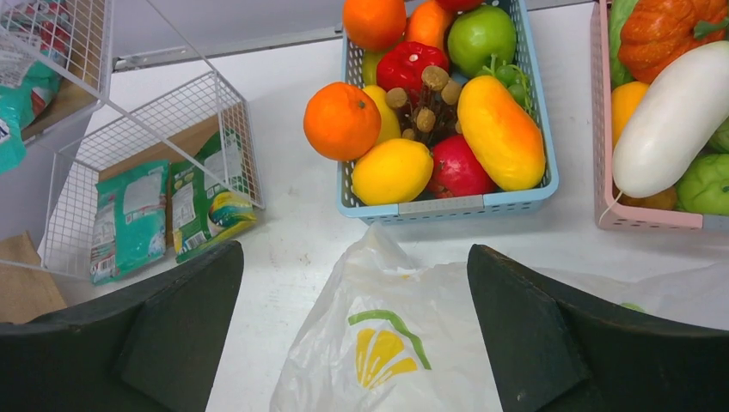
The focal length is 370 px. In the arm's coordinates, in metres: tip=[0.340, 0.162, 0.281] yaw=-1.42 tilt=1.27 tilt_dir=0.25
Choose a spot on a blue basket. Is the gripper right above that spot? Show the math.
Blue basket: pixel (447, 206)
Where the gripper would land: (417, 296)
Error right in the image ~ 0.023 m
Error up in the image ~ 0.090 m
Image right, in the arm's axes = (cos(yaw), sin(yaw)) = (cos(-1.42), sin(-1.42)) = (0.150, -0.989)
Image up, in the arm's axes = (-sin(yaw), cos(yaw)) = (0.989, 0.150)
Move = error right * image right + error up * image up = 0.023 * (0.150, -0.989) + 0.090 * (0.989, 0.150) = (0.092, -0.009) m
Goal = tip + move = (0.340, 0.162) + (0.092, -0.009) = (0.432, 0.153) m
Length of the move = sqrt(0.092**2 + (-0.009)**2) = 0.092 m
Lined up (within 0.02 m)? 0.092 >= 0.02, so no
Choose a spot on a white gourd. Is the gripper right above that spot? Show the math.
White gourd: pixel (670, 120)
Where the gripper would land: (417, 296)
Error right in the image ~ 0.197 m
Error up in the image ~ 0.124 m
Image right, in the arm's axes = (cos(yaw), sin(yaw)) = (cos(-1.42), sin(-1.42)) = (0.150, -0.989)
Image up, in the arm's axes = (-sin(yaw), cos(yaw)) = (0.989, 0.150)
Move = error right * image right + error up * image up = 0.197 * (0.150, -0.989) + 0.124 * (0.989, 0.150) = (0.152, -0.176) m
Goal = tip + move = (0.340, 0.162) + (0.152, -0.176) = (0.492, -0.014) m
Length of the move = sqrt(0.152**2 + (-0.176)**2) = 0.233 m
Lined up (within 0.02 m)? 0.233 >= 0.02, so no
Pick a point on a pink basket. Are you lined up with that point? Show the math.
Pink basket: pixel (636, 218)
Where the gripper would land: (417, 296)
Error right in the image ~ 0.170 m
Error up in the image ~ 0.061 m
Image right, in the arm's axes = (cos(yaw), sin(yaw)) = (cos(-1.42), sin(-1.42)) = (0.150, -0.989)
Image up, in the arm's axes = (-sin(yaw), cos(yaw)) = (0.989, 0.150)
Move = error right * image right + error up * image up = 0.170 * (0.150, -0.989) + 0.061 * (0.989, 0.150) = (0.086, -0.159) m
Goal = tip + move = (0.340, 0.162) + (0.086, -0.159) = (0.426, 0.003) m
Length of the move = sqrt(0.086**2 + (-0.159)**2) = 0.181 m
Lined up (within 0.02 m)? 0.181 >= 0.02, so no
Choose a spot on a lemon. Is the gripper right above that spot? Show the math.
Lemon: pixel (392, 172)
Where the gripper would land: (417, 296)
Error right in the image ~ -0.025 m
Error up in the image ~ 0.124 m
Image right, in the arm's axes = (cos(yaw), sin(yaw)) = (cos(-1.42), sin(-1.42)) = (0.150, -0.989)
Image up, in the arm's axes = (-sin(yaw), cos(yaw)) = (0.989, 0.150)
Move = error right * image right + error up * image up = -0.025 * (0.150, -0.989) + 0.124 * (0.989, 0.150) = (0.119, 0.043) m
Goal = tip + move = (0.340, 0.162) + (0.119, 0.043) = (0.459, 0.205) m
Length of the move = sqrt(0.119**2 + 0.043**2) = 0.127 m
Lined up (within 0.02 m)? 0.127 >= 0.02, so no
